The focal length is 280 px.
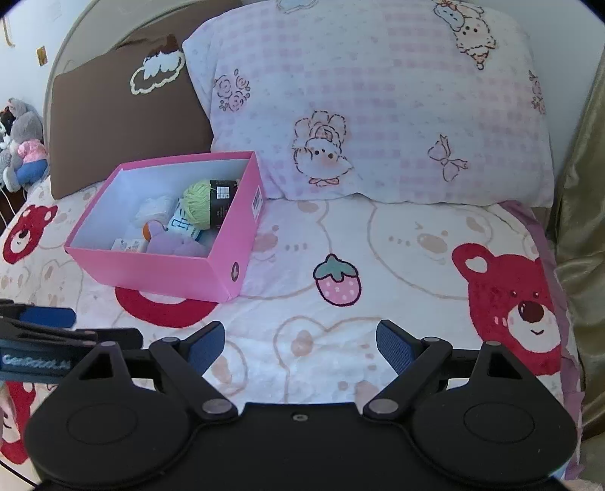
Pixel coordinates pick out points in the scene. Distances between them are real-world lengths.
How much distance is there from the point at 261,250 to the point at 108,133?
0.49 m

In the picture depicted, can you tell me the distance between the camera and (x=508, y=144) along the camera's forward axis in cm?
34.9

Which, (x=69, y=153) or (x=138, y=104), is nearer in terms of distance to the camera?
(x=138, y=104)

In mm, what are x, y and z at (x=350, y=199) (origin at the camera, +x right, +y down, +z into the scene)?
(86, -106, 465)

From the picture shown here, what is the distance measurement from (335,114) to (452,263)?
11.64 inches

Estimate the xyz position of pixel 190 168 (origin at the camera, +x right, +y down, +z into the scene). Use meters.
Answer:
(-0.187, -0.160, 0.437)

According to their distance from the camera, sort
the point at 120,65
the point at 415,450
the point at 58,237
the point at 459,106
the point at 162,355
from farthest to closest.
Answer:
the point at 58,237 > the point at 120,65 > the point at 459,106 > the point at 162,355 > the point at 415,450

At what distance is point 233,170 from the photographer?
0.43 metres

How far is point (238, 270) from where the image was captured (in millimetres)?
380

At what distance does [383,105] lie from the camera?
1.248 feet

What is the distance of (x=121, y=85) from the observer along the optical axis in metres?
0.45

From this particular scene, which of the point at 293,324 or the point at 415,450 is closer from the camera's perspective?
the point at 415,450

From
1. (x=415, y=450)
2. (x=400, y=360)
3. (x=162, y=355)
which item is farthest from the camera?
(x=400, y=360)

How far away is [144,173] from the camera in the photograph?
452mm

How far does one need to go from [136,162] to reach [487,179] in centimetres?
62.2

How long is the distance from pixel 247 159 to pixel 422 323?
13.67 inches

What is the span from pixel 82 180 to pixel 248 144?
1.690ft

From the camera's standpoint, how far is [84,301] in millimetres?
393

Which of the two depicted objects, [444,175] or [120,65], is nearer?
[444,175]

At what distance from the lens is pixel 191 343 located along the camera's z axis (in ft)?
0.32

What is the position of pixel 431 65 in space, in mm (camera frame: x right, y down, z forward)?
(208, -310, 329)

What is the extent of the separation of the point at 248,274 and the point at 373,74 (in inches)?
14.51

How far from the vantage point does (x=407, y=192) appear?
0.43 metres
